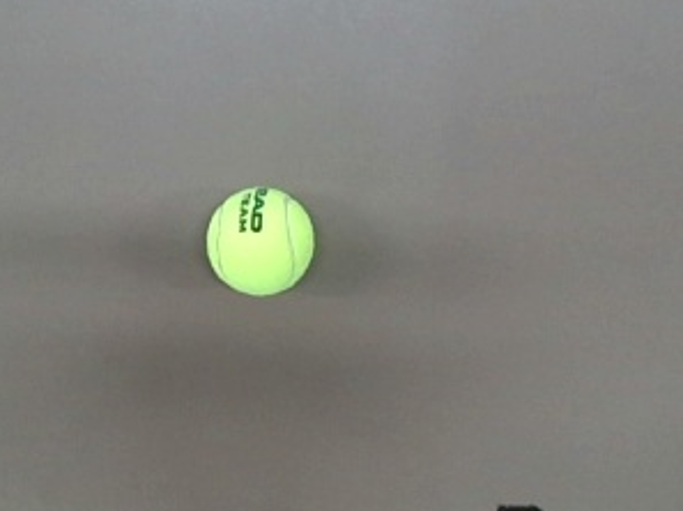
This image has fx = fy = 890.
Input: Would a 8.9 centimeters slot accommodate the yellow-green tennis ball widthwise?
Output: Yes
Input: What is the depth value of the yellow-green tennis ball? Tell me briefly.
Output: Depth: 51.2 centimeters.
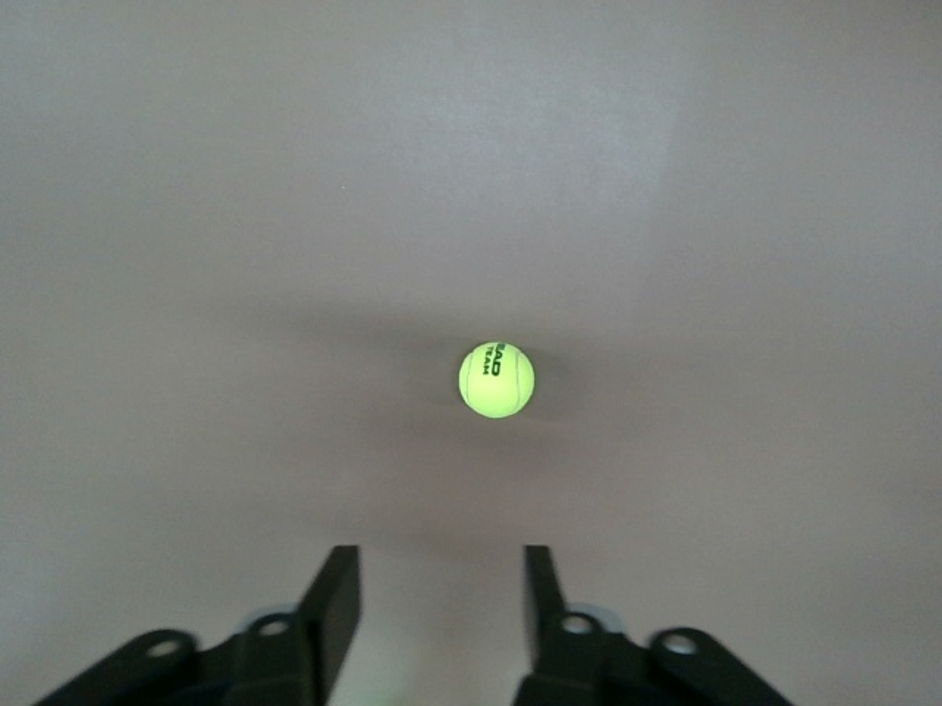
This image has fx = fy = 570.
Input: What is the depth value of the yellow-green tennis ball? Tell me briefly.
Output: Depth: 46.1 centimeters.
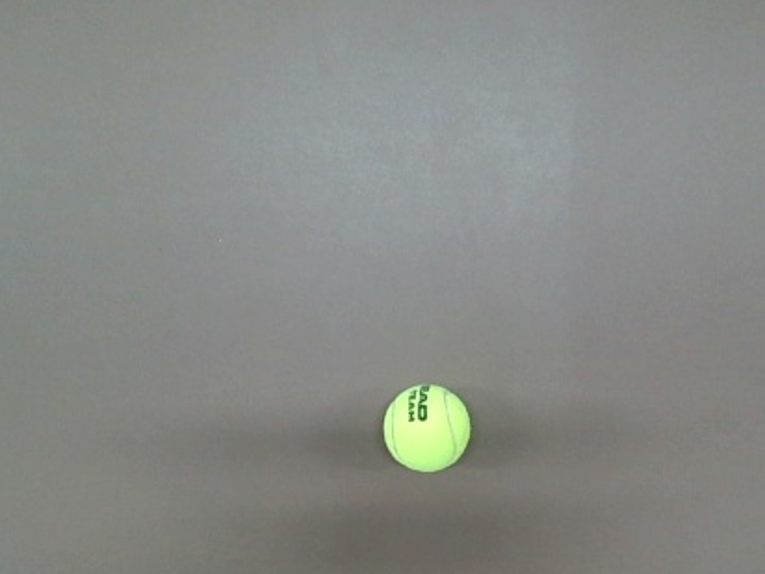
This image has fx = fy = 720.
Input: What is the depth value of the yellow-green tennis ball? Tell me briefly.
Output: Depth: 51.1 centimeters.
